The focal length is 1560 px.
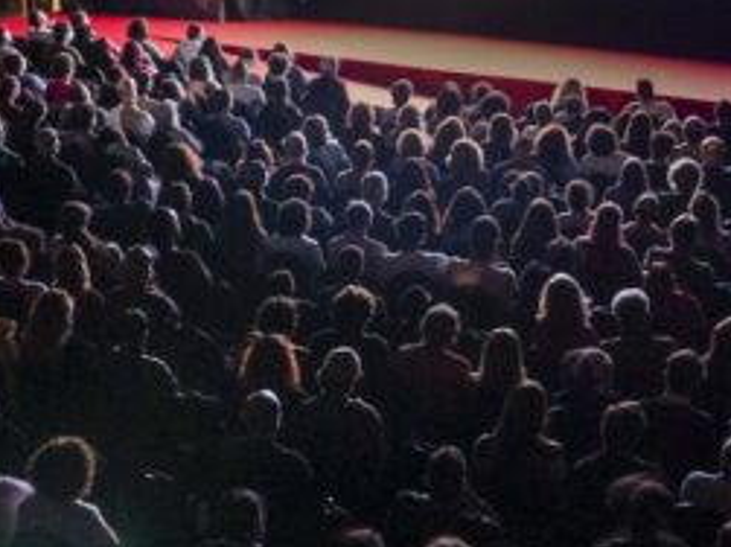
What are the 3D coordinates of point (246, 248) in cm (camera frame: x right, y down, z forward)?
(-60, -12, 780)

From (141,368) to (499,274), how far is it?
212cm

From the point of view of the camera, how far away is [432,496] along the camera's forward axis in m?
5.05

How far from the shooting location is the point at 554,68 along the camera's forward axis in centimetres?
1506

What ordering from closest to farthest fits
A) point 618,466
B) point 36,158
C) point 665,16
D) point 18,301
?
point 618,466 < point 18,301 < point 36,158 < point 665,16

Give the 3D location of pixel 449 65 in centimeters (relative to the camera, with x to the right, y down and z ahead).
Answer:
(81, -201, 1513)

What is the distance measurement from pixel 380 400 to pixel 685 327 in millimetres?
1602

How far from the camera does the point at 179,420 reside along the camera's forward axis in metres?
5.70

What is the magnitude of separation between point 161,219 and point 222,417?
1.88 meters

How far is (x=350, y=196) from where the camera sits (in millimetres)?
8822

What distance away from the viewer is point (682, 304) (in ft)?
22.9

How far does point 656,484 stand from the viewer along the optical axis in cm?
489

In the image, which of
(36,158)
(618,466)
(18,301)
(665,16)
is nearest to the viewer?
(618,466)

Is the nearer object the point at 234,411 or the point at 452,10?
the point at 234,411

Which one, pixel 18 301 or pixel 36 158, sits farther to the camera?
pixel 36 158

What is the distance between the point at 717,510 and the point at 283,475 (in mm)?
1424

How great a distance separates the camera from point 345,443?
5540 mm

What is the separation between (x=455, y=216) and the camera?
27.3ft

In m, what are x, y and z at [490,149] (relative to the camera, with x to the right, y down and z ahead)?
(0.78, -0.78, 9.85)

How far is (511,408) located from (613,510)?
1.77 feet

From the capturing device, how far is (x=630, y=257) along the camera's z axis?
24.7ft

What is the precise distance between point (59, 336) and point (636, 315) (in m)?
2.34
